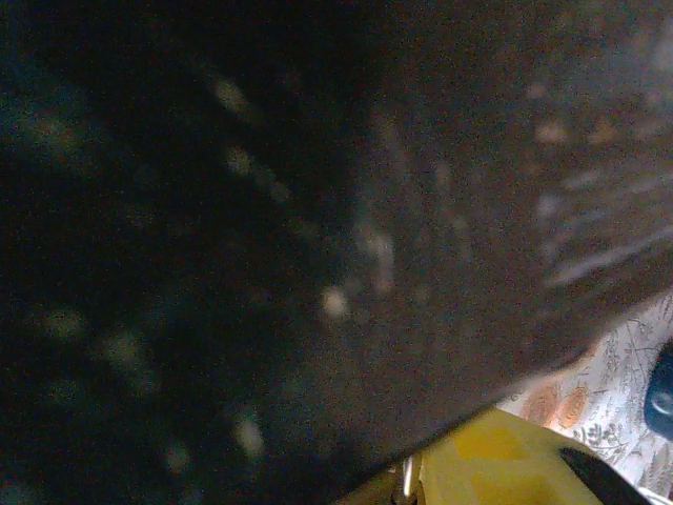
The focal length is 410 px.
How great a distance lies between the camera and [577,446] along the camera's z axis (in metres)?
0.063

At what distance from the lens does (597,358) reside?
245 millimetres

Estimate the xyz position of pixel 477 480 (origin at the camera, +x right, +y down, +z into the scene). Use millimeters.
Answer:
(20, 33, 59)

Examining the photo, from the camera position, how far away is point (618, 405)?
0.929ft

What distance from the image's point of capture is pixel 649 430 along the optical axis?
33.6 cm

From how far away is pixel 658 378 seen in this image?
11.84 inches

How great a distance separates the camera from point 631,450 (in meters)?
0.321

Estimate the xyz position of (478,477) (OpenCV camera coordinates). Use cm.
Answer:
(2.0, 3.3, 5.9)

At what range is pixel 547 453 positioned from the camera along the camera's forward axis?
2.40 inches

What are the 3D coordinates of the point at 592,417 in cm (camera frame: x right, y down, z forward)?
(16.3, 10.6, 26.1)

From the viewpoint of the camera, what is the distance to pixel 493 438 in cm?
7.1

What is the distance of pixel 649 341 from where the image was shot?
0.290 m
